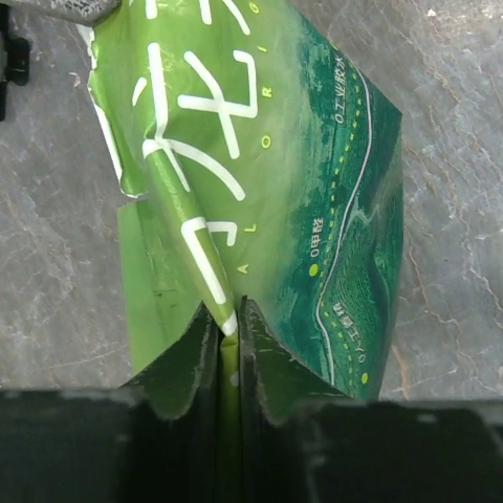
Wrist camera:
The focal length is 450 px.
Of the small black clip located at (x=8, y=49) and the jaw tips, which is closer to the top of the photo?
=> The small black clip located at (x=8, y=49) is nearer the top of the photo than the jaw tips.
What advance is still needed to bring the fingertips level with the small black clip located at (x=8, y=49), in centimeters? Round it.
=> Roughly 26 cm.
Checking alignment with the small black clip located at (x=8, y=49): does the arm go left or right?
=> I'm going with left.
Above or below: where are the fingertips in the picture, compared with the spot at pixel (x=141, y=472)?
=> In the picture, the fingertips are above the spot at pixel (x=141, y=472).
